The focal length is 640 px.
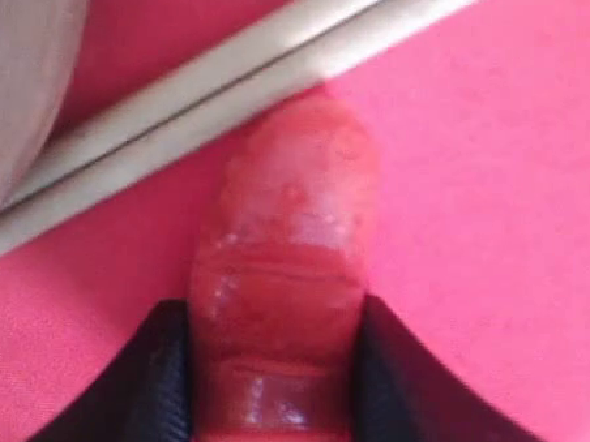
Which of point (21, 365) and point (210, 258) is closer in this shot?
point (210, 258)

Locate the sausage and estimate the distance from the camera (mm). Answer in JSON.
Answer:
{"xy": [289, 219], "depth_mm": 94}

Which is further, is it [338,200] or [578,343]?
[578,343]

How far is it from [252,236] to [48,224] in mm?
45

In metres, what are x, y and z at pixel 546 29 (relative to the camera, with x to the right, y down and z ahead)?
(0.040, -0.031, 0.105)

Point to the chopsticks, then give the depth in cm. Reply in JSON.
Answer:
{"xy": [276, 51], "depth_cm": 10.4}

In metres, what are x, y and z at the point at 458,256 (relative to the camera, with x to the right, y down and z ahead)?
(0.030, 0.006, 0.121)

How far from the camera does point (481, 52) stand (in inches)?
4.18

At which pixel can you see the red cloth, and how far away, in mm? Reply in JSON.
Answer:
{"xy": [524, 207], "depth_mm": 117}

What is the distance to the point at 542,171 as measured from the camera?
4.50 inches

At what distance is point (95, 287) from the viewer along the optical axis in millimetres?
125

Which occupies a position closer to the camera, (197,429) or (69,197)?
(197,429)

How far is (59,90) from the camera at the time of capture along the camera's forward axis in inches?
3.73

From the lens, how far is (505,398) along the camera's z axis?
0.13 metres

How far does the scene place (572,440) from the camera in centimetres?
13.7

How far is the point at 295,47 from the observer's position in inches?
4.10

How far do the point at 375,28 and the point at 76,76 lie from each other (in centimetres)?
5.1

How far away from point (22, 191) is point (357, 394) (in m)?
0.07

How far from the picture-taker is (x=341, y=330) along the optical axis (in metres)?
0.10

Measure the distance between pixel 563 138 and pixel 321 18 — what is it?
1.82 inches
